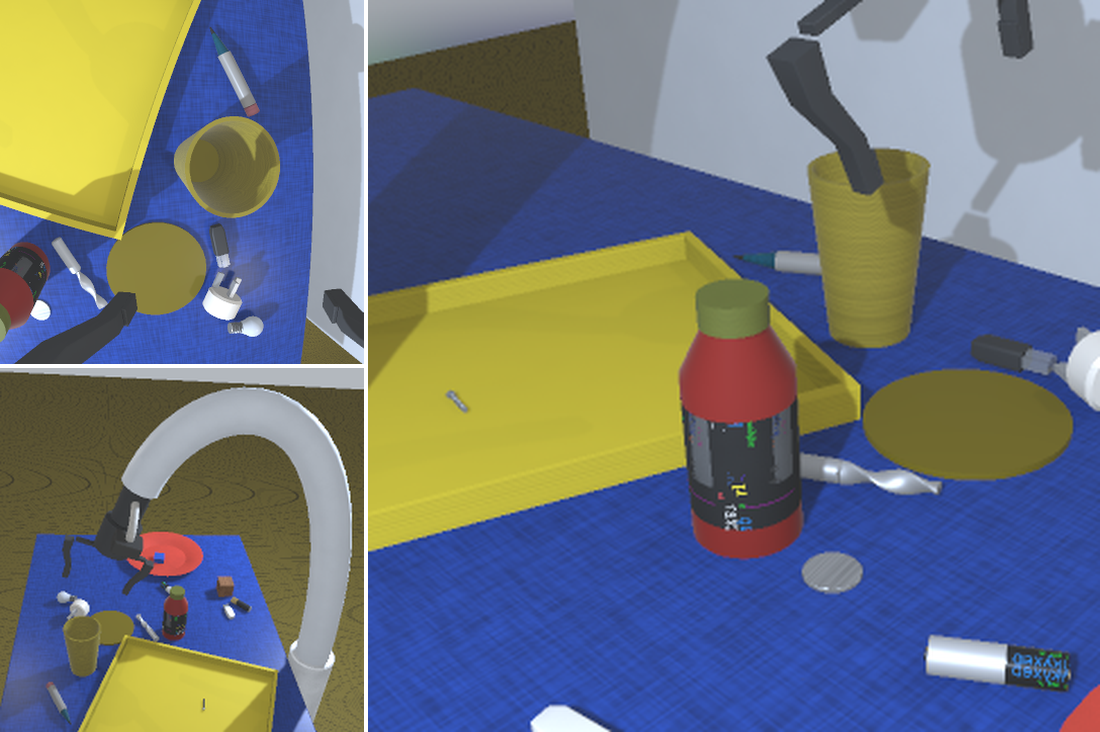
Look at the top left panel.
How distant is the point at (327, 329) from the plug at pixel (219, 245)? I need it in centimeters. 57.8 centimeters.
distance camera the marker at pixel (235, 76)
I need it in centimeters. 27.5 centimeters.
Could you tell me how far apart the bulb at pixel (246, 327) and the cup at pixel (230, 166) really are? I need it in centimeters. 18.7 centimeters.
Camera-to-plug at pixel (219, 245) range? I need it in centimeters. 29.3 centimeters.
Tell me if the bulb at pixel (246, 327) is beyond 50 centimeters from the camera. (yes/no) No.
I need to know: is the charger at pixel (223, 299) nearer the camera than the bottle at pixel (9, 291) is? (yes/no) No.
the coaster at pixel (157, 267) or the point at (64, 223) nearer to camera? The point at (64, 223).
